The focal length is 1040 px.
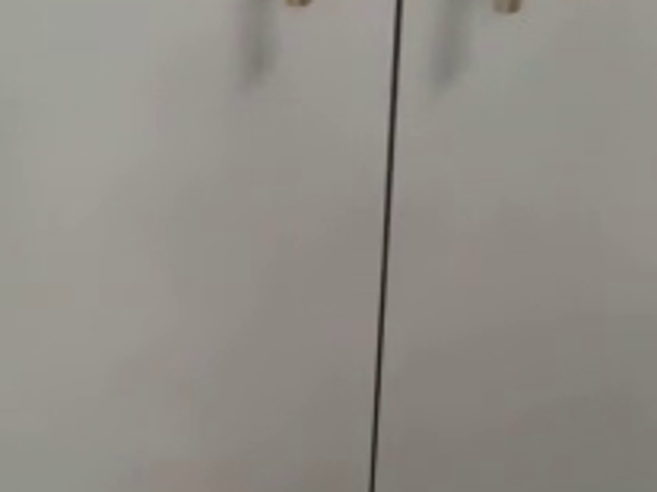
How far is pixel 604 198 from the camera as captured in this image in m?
0.49

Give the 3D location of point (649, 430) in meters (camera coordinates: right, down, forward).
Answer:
(0.181, 0.105, 0.583)

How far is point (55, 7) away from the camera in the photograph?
43.9cm

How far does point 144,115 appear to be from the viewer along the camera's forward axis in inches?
18.45

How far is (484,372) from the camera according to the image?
55.8 cm

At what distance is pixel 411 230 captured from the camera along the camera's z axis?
0.50 m

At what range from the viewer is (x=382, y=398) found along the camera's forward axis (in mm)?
571

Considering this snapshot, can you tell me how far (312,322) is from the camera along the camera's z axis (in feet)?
1.76

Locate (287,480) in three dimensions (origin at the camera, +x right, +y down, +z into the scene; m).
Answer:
(-0.025, 0.143, 0.614)

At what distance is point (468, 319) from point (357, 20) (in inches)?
6.71

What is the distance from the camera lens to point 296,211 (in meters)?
0.50

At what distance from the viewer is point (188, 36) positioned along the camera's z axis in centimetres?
44.7

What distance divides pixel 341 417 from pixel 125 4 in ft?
0.84

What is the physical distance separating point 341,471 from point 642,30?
30.2cm

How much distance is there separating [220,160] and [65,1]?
0.10m

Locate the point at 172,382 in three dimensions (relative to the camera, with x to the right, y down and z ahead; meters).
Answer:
(-0.086, 0.076, 0.564)

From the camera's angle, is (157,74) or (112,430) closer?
(157,74)

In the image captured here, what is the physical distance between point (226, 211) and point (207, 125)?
4.6cm

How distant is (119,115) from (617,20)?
21.5 centimetres
